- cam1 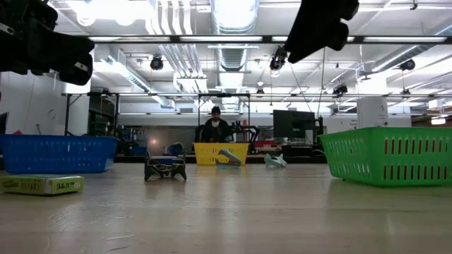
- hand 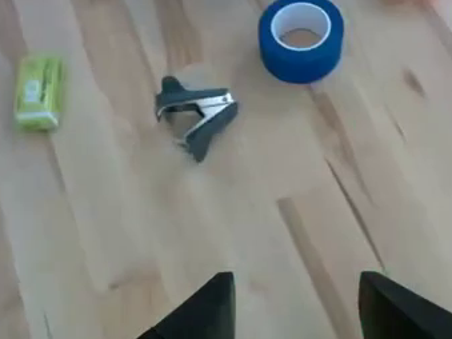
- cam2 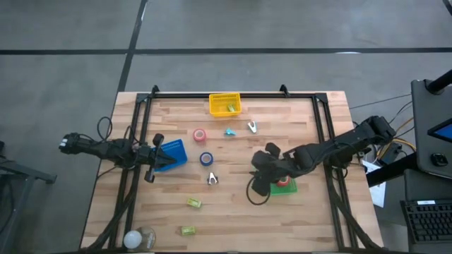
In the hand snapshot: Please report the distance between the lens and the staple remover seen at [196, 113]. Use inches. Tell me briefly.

It's about 12.4 inches away.

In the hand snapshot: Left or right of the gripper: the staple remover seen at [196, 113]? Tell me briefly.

Left for the staple remover seen at [196, 113].

